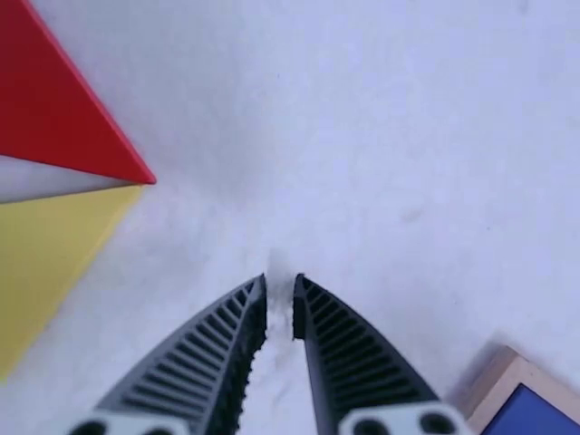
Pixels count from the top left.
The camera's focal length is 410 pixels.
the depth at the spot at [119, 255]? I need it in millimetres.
about 154 millimetres
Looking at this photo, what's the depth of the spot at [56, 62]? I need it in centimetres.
about 14.1 centimetres
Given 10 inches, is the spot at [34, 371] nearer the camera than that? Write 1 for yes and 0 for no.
1
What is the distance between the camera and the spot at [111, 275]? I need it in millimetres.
about 155 millimetres
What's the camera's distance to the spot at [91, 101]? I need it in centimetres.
about 14.4 centimetres
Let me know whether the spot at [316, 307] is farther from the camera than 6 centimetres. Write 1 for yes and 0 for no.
1
